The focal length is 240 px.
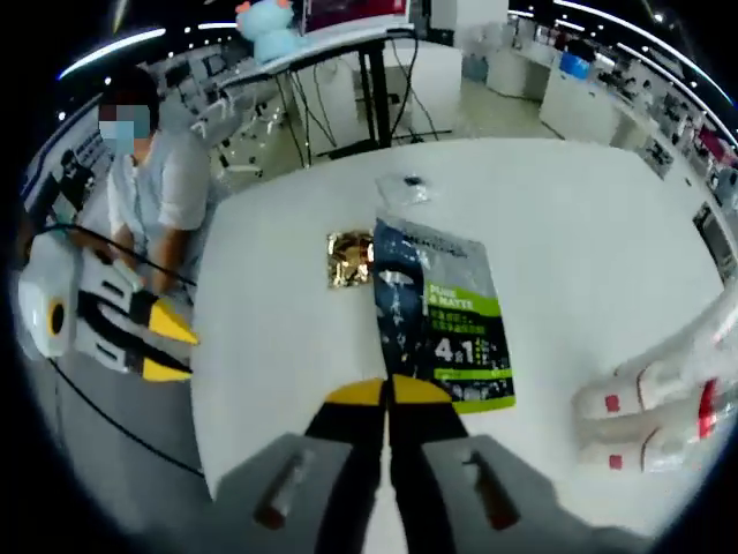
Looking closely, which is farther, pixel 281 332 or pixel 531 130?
pixel 531 130

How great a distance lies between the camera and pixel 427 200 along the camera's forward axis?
0.880 ft

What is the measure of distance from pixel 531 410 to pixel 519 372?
36 mm

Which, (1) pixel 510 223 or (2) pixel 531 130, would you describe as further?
(2) pixel 531 130

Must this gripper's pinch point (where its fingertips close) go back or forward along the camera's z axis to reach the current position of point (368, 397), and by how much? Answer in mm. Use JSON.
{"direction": "back", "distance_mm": 41}

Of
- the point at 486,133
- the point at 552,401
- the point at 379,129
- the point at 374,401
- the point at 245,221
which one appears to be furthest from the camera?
the point at 486,133

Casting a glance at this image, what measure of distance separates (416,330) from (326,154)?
180.2cm

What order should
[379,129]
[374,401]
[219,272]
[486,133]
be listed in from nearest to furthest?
[374,401], [219,272], [379,129], [486,133]

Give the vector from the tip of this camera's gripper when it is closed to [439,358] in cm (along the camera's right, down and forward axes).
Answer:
(3.0, 1.1, 4.4)

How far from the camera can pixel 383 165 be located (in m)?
0.312

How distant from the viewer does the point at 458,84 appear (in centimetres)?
136.0

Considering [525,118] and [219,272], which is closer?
[219,272]

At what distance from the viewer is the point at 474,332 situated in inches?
7.16

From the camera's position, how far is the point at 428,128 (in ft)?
5.546

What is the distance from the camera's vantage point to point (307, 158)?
168.8 centimetres

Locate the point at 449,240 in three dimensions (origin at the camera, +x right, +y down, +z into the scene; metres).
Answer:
(0.064, -0.030, 0.235)

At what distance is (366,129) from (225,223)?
5.097 ft

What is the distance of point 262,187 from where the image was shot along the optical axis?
1.036 ft

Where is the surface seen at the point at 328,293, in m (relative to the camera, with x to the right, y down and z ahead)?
(-0.052, 0.021, 0.216)

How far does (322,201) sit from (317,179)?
0.051 metres

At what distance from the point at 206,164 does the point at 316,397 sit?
0.761 m

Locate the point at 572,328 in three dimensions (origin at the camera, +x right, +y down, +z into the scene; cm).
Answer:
(17.9, 5.5, 17.5)

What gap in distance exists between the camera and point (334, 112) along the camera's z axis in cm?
133.5

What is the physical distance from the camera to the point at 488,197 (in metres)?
0.266

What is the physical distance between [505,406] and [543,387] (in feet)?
0.131

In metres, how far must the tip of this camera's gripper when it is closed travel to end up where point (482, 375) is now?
0.077

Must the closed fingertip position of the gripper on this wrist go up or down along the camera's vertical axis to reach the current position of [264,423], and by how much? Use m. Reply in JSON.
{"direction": "down", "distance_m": 0.073}
